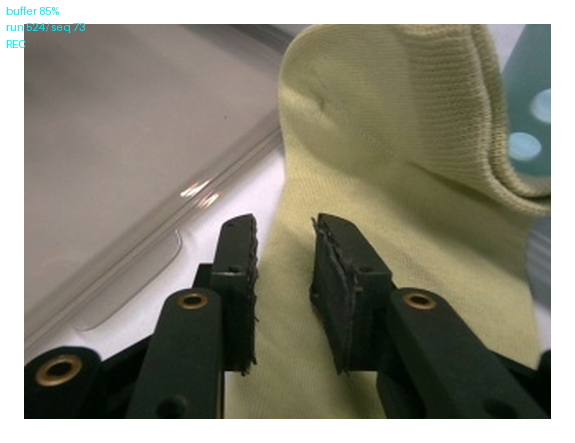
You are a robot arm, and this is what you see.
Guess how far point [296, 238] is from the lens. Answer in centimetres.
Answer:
10.2 centimetres.
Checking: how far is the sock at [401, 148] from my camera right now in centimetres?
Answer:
10.9 centimetres.
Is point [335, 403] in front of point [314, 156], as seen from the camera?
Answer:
Yep.
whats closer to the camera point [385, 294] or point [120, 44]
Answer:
Point [385, 294].
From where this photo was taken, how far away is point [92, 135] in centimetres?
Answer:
14.7 centimetres.
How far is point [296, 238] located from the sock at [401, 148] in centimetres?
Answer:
4.1 centimetres.
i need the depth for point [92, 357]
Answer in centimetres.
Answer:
5.5 centimetres.
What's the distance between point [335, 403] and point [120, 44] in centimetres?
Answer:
19.0 centimetres.
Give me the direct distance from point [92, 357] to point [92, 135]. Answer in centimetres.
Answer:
12.2 centimetres.
